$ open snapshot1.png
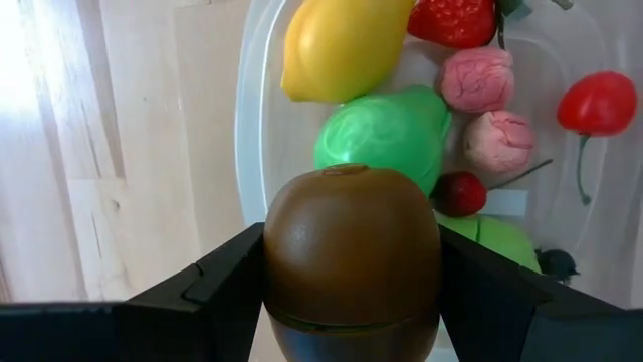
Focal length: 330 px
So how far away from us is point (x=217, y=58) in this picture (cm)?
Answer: Maybe 16.1 centimeters.
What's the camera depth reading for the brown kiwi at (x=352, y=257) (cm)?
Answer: 7.5 centimeters or so.
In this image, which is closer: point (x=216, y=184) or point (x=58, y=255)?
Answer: That would be point (x=216, y=184).
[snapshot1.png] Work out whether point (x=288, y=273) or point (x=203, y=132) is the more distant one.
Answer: Point (x=203, y=132) is the farther one.
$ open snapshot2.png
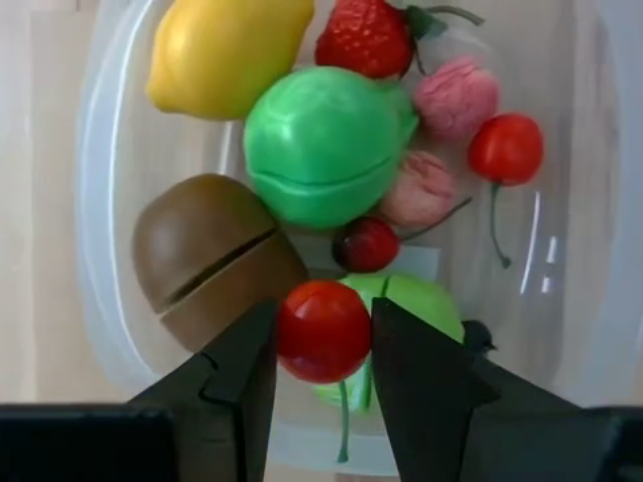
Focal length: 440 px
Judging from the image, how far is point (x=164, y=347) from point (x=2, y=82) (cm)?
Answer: I get 13.0 centimeters.
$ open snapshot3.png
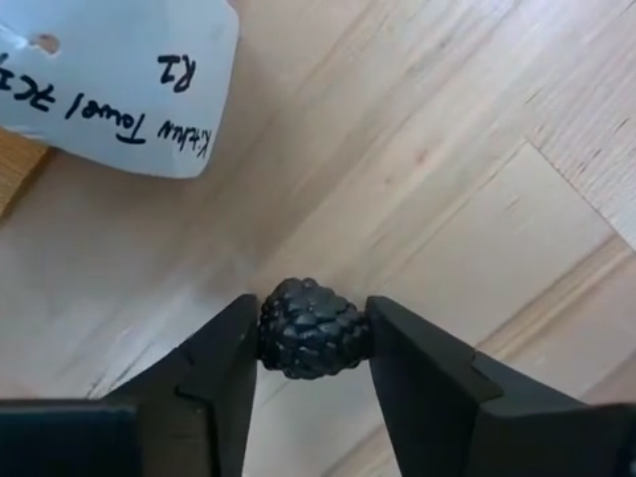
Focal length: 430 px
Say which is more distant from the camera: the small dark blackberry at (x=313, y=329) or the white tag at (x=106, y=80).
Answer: The small dark blackberry is further.
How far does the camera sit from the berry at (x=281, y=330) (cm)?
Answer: The camera is 9.4 centimeters from the berry at (x=281, y=330).
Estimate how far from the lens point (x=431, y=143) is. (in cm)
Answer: Point (x=431, y=143) sits about 9.9 centimeters away.
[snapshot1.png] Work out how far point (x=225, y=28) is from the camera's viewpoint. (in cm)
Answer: It's 15.7 centimeters away.
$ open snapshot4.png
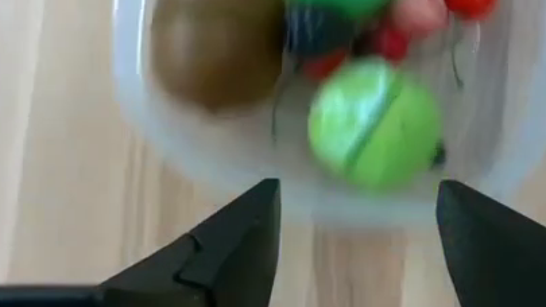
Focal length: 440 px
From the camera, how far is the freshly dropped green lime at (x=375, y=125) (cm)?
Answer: 14.2 centimeters or so.
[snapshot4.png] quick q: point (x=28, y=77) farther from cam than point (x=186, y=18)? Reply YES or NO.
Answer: YES
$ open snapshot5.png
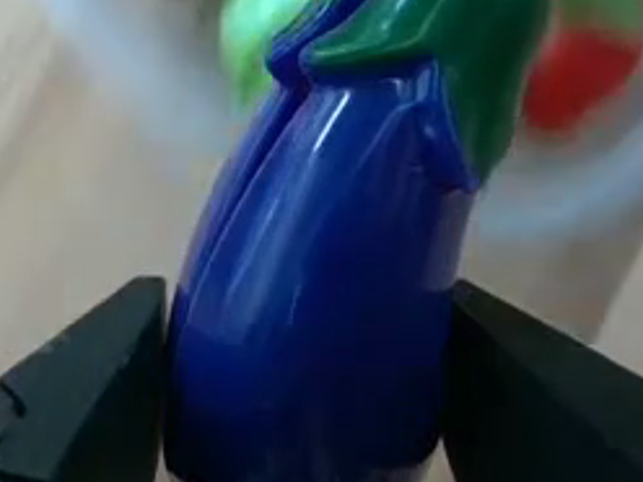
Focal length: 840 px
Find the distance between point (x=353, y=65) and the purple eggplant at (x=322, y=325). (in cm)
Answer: ~2.6 centimeters
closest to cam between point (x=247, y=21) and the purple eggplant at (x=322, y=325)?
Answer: The purple eggplant at (x=322, y=325) is nearer.
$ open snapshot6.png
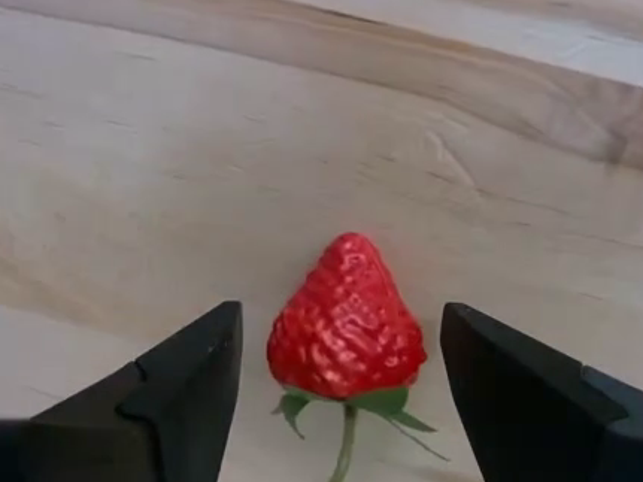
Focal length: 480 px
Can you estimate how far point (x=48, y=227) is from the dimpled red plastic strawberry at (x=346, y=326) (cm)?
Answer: Best guess: 8.4 centimeters.
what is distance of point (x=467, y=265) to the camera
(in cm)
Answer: Looks like 11.3 centimeters.
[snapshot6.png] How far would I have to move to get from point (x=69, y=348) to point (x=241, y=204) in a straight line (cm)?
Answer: It comes to 6.9 centimeters.
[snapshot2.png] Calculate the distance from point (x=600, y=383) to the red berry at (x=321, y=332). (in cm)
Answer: approx 13.0 centimeters
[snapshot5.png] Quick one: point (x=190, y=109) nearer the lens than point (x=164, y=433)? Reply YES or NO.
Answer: NO
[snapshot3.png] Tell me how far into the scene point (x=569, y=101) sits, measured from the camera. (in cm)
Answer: Maybe 9.7 centimeters.
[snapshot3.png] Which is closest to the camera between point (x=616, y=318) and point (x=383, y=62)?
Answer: Going with point (x=383, y=62).
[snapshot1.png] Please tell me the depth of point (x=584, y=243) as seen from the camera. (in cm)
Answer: Roughly 14.6 centimeters.
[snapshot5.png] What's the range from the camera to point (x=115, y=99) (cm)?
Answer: I'd estimate 22.7 centimeters.
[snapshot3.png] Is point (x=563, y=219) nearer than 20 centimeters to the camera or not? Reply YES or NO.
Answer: YES
